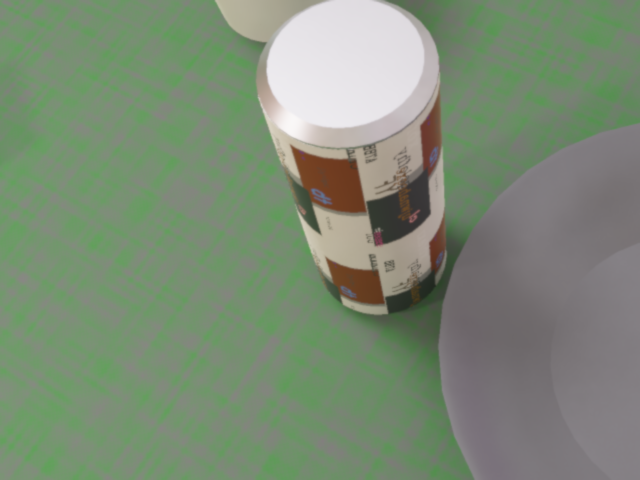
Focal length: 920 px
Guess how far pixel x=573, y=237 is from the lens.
36.3 centimetres.
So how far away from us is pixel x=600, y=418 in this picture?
33.6 centimetres.
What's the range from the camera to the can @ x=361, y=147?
25.5 centimetres.
